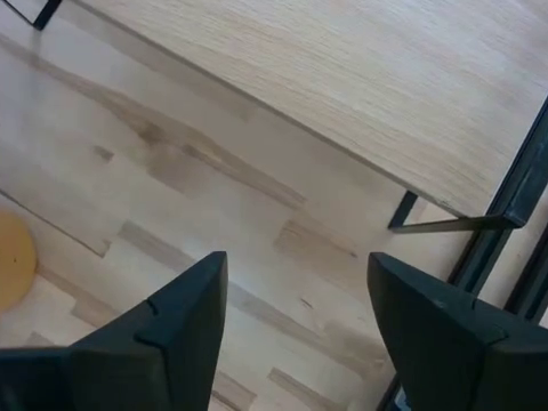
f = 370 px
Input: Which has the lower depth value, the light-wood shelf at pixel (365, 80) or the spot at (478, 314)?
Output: the spot at (478, 314)
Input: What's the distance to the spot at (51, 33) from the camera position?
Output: 0.365 m
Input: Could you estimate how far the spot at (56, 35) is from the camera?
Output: 0.365 m
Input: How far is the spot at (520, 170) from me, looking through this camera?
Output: 0.173 m
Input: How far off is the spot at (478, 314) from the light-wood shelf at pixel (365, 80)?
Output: 0.160 m
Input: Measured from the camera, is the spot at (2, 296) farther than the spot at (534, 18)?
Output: yes
